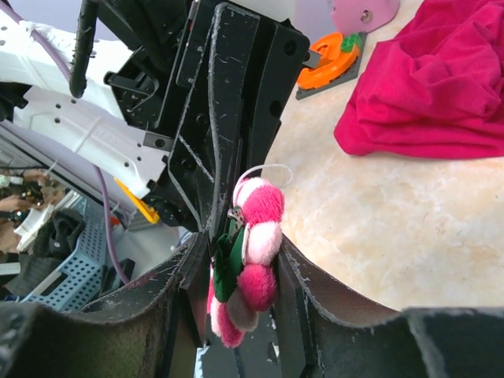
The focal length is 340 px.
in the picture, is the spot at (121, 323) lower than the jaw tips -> Yes.
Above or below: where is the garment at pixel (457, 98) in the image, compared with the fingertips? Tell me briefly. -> In the image, the garment at pixel (457, 98) is above the fingertips.
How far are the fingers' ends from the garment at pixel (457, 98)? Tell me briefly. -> 31.4 centimeters.
